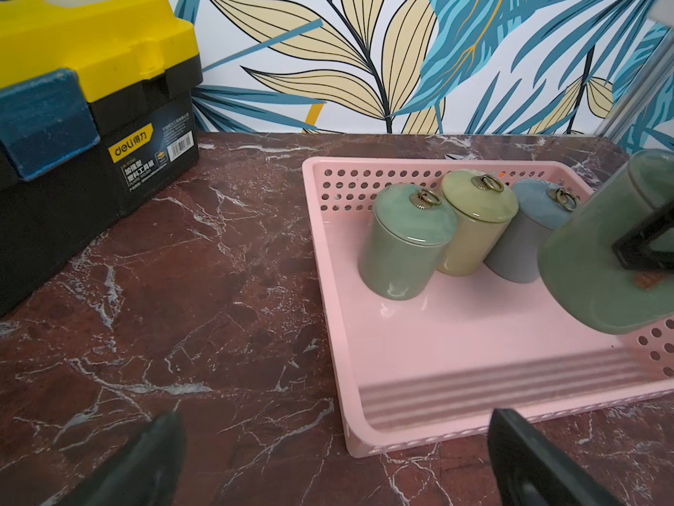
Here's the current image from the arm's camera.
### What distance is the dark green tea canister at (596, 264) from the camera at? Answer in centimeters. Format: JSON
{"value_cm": 19.8}

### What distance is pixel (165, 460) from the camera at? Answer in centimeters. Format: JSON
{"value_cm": 8.6}

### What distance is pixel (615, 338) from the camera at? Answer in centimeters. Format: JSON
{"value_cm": 34.9}

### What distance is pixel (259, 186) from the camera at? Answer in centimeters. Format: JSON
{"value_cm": 42.3}

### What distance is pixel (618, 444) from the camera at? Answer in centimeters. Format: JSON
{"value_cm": 28.2}

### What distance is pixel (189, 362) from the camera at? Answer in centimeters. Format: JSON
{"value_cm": 27.1}

